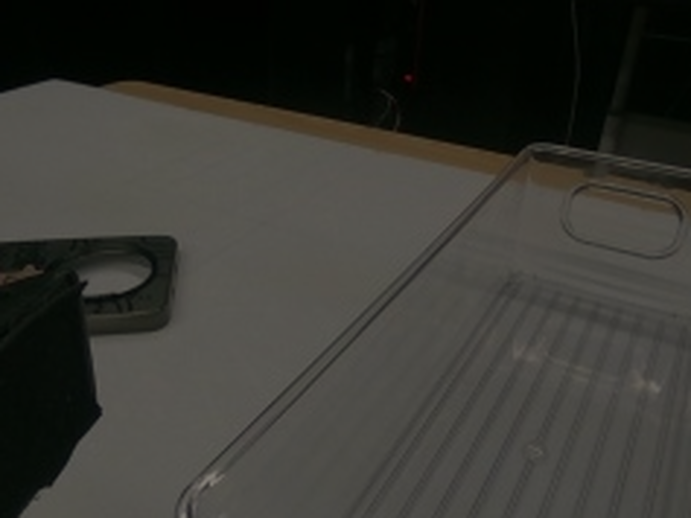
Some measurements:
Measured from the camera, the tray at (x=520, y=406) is 0.8 feet away.
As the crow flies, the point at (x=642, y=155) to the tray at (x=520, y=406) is 5.3 feet.
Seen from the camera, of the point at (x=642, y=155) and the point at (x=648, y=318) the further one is the point at (x=642, y=155).
